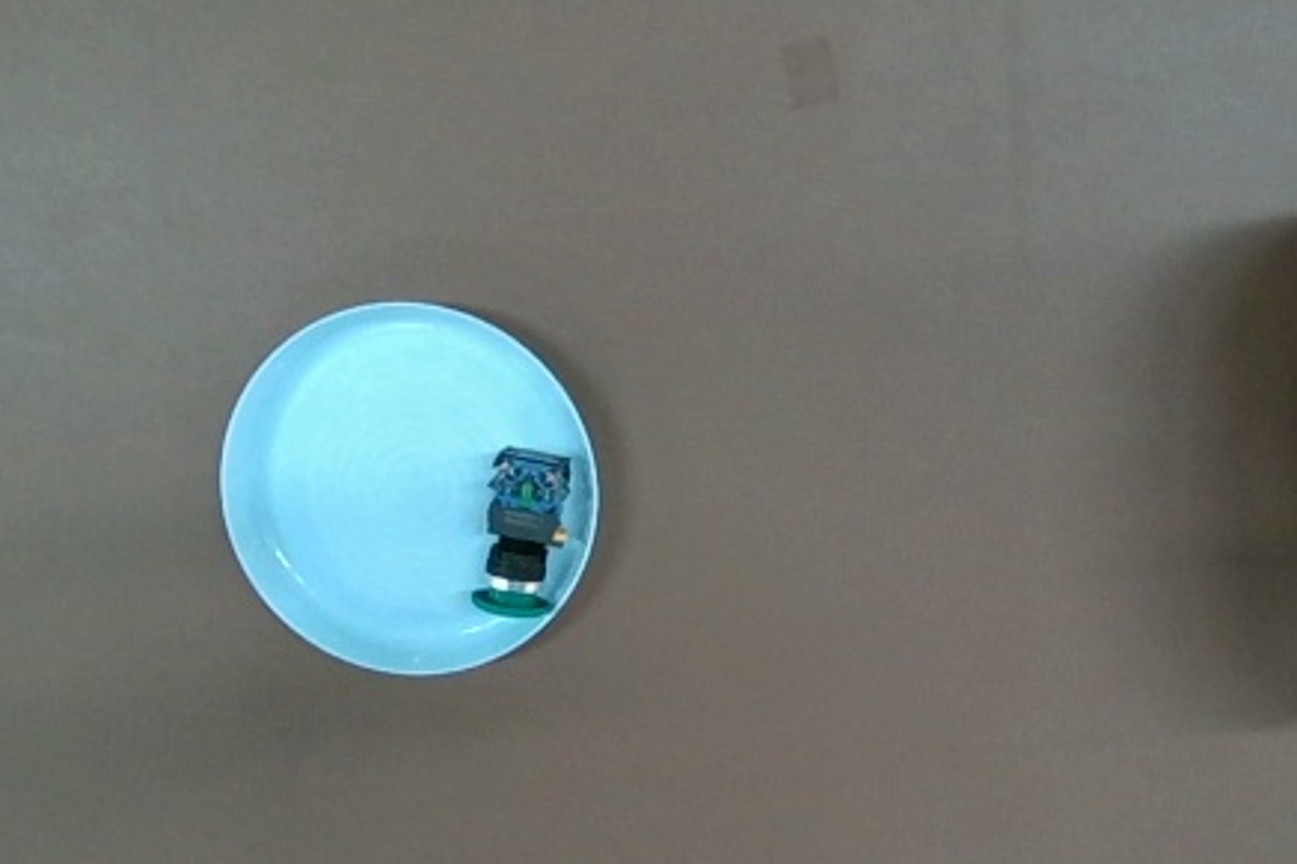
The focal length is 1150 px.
> I'm curious how wide the light blue plate at pixel 372,423 is. Measure in cm.
18.2 centimetres.
> From this vantage point, how far off is the light blue plate at pixel 372,423? Measure in cm.
56.8 centimetres.
